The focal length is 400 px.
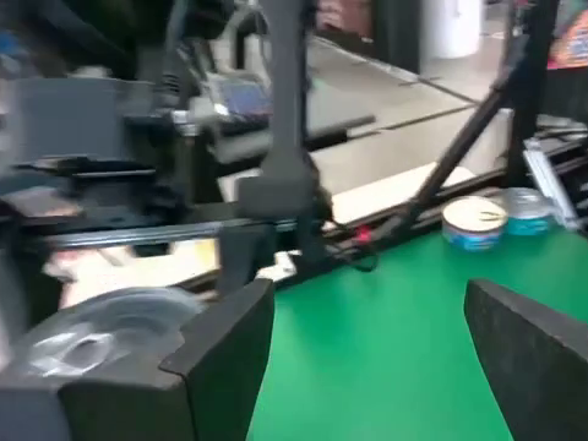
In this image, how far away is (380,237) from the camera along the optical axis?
57.0 cm

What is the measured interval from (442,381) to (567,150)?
55.3 cm

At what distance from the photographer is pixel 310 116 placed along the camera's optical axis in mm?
902

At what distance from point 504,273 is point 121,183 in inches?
18.77

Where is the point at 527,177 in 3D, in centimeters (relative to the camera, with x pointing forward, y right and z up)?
(59.9, 37.3, 7.0)

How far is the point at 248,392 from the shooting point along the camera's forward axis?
0.283 feet

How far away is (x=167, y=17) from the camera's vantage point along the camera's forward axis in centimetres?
23.8

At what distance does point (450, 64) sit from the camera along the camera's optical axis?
402.2cm

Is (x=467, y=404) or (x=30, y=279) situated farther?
(x=467, y=404)

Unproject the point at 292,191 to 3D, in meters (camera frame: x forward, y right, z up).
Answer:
(0.196, 0.000, 0.014)

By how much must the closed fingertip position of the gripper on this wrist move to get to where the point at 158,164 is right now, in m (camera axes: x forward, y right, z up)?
(0.086, -0.085, 0.046)

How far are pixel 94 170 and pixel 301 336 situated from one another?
0.34 m

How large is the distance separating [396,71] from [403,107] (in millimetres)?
928

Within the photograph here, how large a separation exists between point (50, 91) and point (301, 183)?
107mm

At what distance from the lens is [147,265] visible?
2.051 ft

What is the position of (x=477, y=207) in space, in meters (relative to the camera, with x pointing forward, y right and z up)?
(0.558, 0.269, 0.019)

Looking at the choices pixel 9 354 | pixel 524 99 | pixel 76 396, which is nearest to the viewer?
pixel 76 396

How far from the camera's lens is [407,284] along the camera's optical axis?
1.683 feet

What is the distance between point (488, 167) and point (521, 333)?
670 mm

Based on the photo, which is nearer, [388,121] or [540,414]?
[540,414]

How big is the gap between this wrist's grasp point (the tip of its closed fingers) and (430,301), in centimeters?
41.2

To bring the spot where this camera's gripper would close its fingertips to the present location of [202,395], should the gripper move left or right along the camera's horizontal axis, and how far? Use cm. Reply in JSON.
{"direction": "left", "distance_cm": 3.6}

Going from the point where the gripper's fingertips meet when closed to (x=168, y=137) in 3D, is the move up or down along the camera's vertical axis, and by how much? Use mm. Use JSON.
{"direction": "up", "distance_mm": 59}

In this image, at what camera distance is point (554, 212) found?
553mm

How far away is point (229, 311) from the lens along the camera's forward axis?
0.273ft

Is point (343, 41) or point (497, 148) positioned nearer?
point (497, 148)

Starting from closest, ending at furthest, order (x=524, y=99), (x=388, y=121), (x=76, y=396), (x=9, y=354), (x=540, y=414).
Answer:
(x=76, y=396)
(x=540, y=414)
(x=9, y=354)
(x=524, y=99)
(x=388, y=121)
